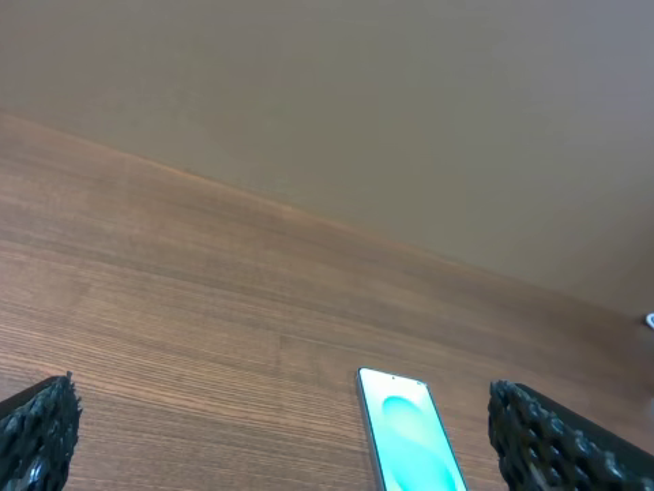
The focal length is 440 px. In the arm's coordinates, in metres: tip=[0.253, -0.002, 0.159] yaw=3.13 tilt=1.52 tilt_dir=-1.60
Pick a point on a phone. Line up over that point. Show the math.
Phone: pixel (417, 464)
Spot straight below the gripper: below the picture
Gap right in the picture ≈ 0.162 m
Gap up in the picture ≈ 0.136 m
Picture right, in the arm's axes = (cos(yaw), sin(yaw)) = (cos(3.13), sin(3.13)) = (-1.000, 0.012)
Picture up, in the arm's axes = (-sin(yaw), cos(yaw)) = (-0.012, -1.000)
Move = gap right × picture right + gap up × picture up = 0.162 × (-1.000, 0.012) + 0.136 × (-0.012, -1.000) = (-0.164, -0.134) m
Goal = tip + move = (0.253, -0.002) + (-0.164, -0.134) = (0.089, -0.136) m
Length of the move = √((-0.164)² + (-0.134)²) = 0.212 m
Lined up to begin with (within 0.02 m)? 0.212 ≥ 0.02, so no
